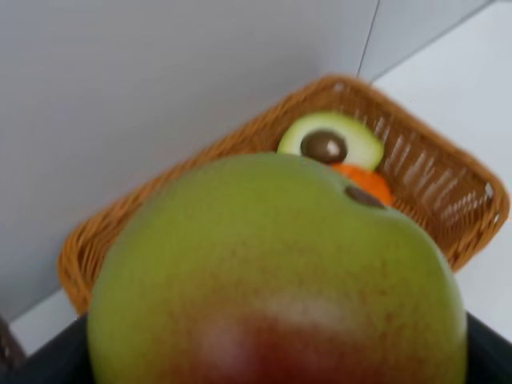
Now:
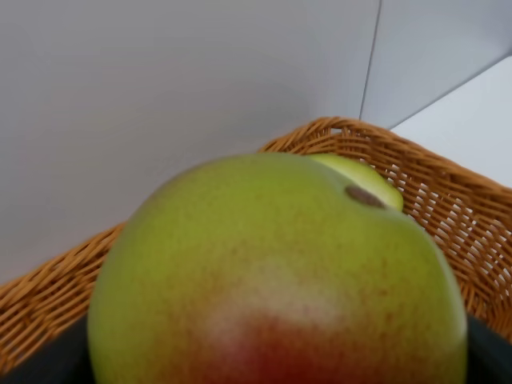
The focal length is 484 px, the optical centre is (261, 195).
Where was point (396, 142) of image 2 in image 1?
[385, 104]
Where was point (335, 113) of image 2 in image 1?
[339, 69]
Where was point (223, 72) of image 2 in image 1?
[258, 52]
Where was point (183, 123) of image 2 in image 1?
[227, 90]
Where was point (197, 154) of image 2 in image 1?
[234, 110]
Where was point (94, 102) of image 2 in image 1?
[171, 84]
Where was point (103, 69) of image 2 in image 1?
[179, 62]
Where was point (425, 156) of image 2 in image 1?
[404, 117]
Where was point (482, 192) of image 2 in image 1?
[441, 149]
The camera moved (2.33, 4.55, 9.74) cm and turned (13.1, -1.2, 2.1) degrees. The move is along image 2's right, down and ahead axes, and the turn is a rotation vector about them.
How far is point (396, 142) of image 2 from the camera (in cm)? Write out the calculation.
Same point in image 1: (385, 104)
Lens distortion: small
With the camera's turn undone = (385, 104) rotated by (-13.1, 1.2, -2.1) degrees = (392, 211)
Parallax in y = 211 − 142 = 69 px
Pixels from centre = 211 − 195 = 16 px
Depth = (focal length × move down − pixels from centre × move ahead) / parallax = (484 × 4.55 − 16 × 9.74) / 69 = (2202.2 − 155.84) / 69 = 2046.36 / 69 = 29.7 cm
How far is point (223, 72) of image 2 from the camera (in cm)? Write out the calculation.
Same point in image 1: (258, 52)
Lens distortion: small
With the camera's turn undone = (258, 52) rotated by (-13.1, 1.2, -2.1) degrees = (265, 167)
Parallax in y = 167 − 72 = 95 px
Pixels from centre = 167 − 195 = -28 px
Depth = (focal length × move down − pixels from centre × move ahead) / parallax = (484 × 4.55 − (-28) × 9.74) / 95 = (2202.2 − (-272.72)) / 95 = 2474.92 / 95 = 26.1 cm
